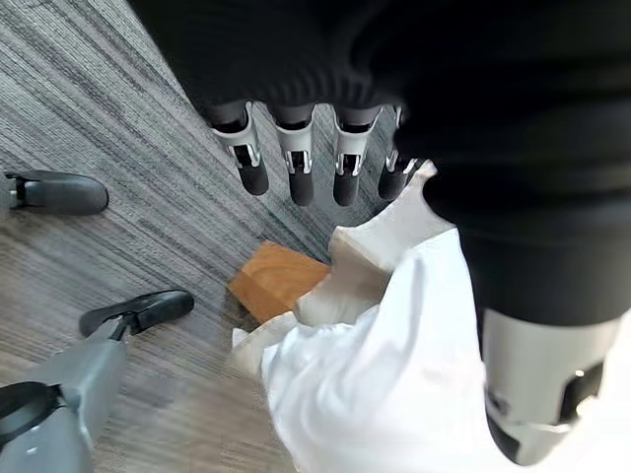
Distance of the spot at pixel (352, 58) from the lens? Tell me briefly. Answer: 0.060 m or so.
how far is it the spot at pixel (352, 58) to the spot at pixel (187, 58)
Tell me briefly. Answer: Around 0.038 m, point to point.
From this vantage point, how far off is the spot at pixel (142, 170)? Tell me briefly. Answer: Around 0.545 m.
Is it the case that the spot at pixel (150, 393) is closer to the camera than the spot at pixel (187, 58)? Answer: no
